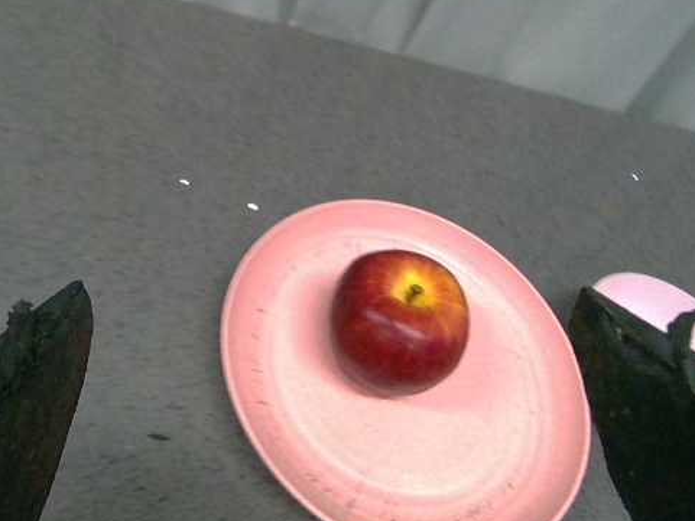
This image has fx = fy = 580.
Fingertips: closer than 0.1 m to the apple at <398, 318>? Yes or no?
no
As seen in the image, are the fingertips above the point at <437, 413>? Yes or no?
Yes.
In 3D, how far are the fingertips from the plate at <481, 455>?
29 cm away.
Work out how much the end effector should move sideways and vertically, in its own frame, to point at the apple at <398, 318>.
You'd move 5 cm to the right and 13 cm down.
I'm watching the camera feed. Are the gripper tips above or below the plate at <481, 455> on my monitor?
In the photo, the gripper tips are above the plate at <481, 455>.
